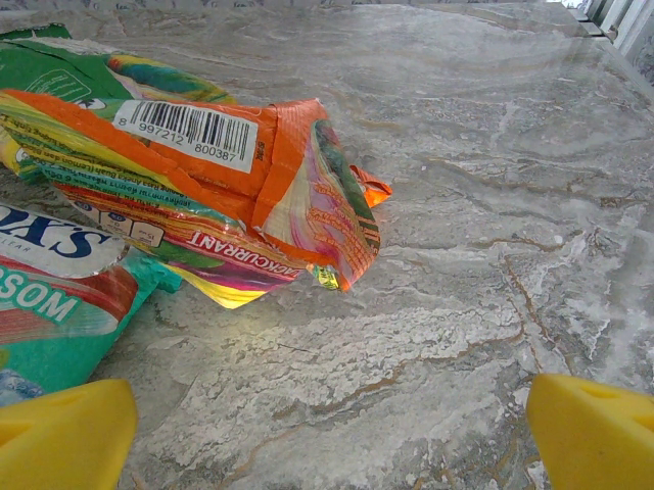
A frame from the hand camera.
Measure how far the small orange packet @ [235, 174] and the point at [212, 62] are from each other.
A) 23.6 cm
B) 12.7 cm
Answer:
A
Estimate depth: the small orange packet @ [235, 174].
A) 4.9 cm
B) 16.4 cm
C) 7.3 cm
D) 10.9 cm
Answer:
D
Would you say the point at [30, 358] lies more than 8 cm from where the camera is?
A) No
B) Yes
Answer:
B
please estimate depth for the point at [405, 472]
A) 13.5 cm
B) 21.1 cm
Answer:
A
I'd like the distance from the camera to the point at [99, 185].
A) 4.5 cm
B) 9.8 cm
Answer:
B
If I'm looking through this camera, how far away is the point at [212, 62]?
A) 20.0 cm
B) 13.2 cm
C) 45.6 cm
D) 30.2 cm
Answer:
D
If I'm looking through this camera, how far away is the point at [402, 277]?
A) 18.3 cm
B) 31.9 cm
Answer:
A
